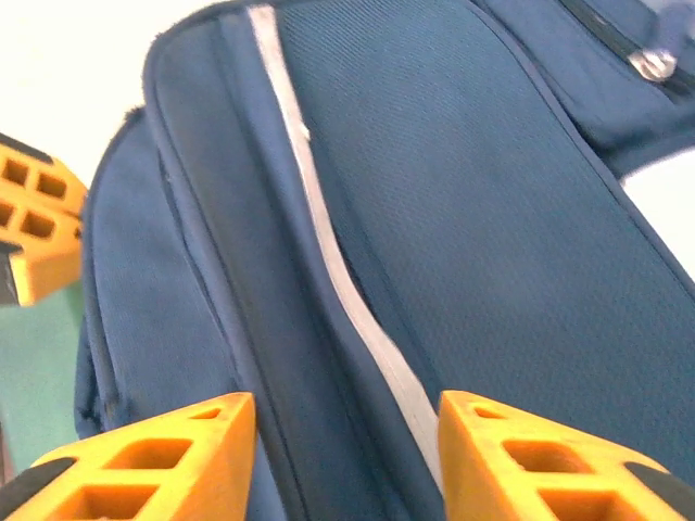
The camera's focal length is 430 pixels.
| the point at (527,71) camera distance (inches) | 7 |
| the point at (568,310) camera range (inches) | 6 |
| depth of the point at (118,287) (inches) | 6 |
